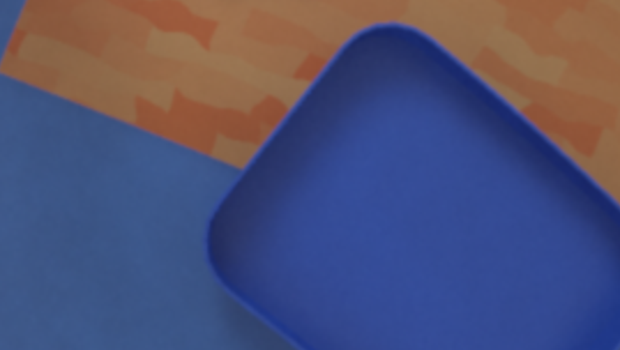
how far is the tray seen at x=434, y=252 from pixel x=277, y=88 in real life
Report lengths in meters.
roughly 0.125 m

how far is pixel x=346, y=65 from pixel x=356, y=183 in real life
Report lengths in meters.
roughly 0.065 m

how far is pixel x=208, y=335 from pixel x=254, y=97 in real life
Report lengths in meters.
roughly 0.135 m

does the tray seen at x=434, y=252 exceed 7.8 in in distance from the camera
yes

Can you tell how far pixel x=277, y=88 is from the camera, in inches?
roughly 16.2 in

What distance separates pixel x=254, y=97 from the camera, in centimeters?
roughly 41.2 cm

